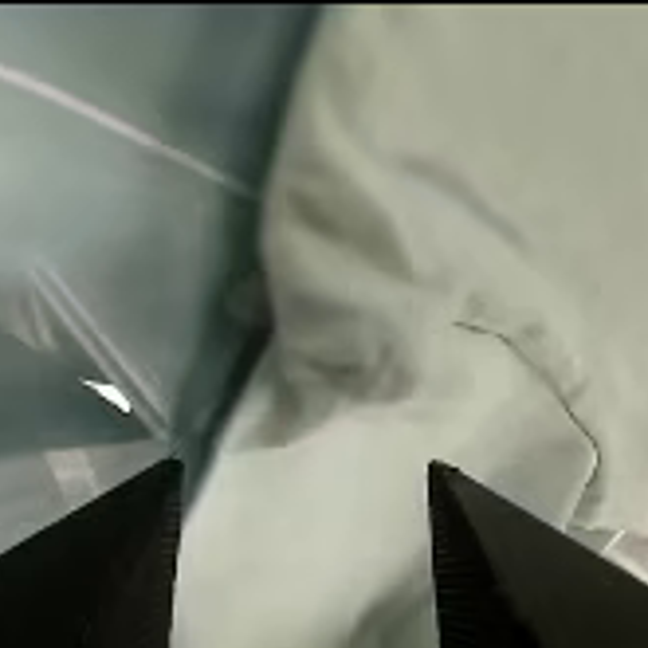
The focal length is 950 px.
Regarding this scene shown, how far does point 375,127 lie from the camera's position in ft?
0.491

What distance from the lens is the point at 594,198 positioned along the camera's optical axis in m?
0.205

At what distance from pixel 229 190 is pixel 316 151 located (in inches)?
0.60

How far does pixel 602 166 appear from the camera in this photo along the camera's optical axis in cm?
19.9

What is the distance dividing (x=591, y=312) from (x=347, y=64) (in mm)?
126

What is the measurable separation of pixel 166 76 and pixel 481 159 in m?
0.069

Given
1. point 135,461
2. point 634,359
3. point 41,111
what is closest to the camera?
point 41,111

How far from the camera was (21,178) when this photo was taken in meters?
0.119

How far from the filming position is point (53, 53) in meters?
0.111

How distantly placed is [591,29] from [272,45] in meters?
0.067

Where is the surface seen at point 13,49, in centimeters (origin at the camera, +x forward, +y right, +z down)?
(10.8, -3.5, -3.1)

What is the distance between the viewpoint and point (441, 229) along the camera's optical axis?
17.7 centimetres

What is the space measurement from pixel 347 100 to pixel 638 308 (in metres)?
0.144

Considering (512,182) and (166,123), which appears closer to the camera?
(166,123)

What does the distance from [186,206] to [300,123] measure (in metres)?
0.021

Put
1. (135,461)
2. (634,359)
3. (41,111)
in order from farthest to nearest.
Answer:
(634,359) → (135,461) → (41,111)

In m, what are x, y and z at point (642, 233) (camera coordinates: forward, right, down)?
(0.230, 0.077, -0.022)

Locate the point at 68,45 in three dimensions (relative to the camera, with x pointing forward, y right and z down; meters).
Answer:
(0.111, -0.030, -0.033)

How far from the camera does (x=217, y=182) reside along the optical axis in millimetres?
138

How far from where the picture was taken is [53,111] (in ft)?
0.378

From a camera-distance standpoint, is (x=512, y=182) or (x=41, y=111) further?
(x=512, y=182)

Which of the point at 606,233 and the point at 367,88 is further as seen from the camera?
the point at 606,233

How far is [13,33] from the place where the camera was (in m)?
0.107
